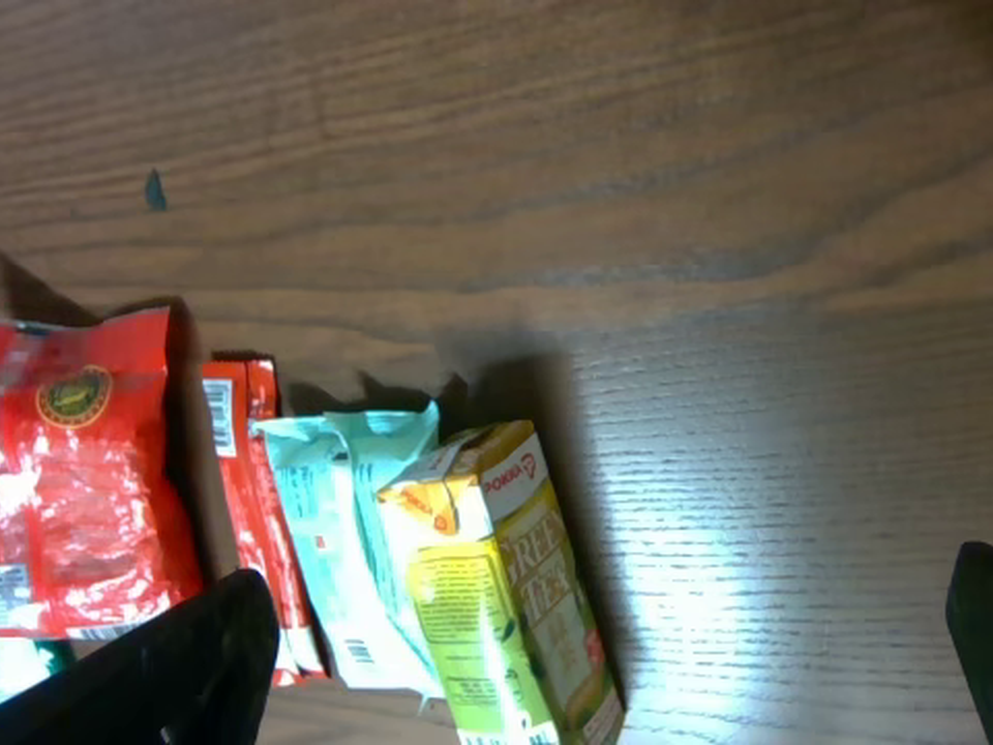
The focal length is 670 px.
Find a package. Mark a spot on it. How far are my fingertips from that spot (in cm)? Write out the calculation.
Where the fingertips would meet: pixel (592, 616), depth ~ 9.5 cm
Package: pixel (468, 508), depth ~ 20.8 cm
Forward = object depth - fingertip depth = 20.8 - 9.5 = 11.3 cm
Right of the fingertips ~ -3.9 cm
Down from the fingertips ~ 0.8 cm
Straight-line distance = sqrt(forward**2 + right**2 + down**2) = sqrt(11.3**2 + (-3.9)**2 + 0.8**2) = 12.0 cm
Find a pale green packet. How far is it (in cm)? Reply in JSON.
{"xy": [340, 454], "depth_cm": 25.3}
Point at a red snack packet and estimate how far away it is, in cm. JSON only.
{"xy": [238, 383], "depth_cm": 28.1}
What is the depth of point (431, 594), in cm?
21.8
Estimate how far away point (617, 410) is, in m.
0.245
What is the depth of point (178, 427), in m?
0.301
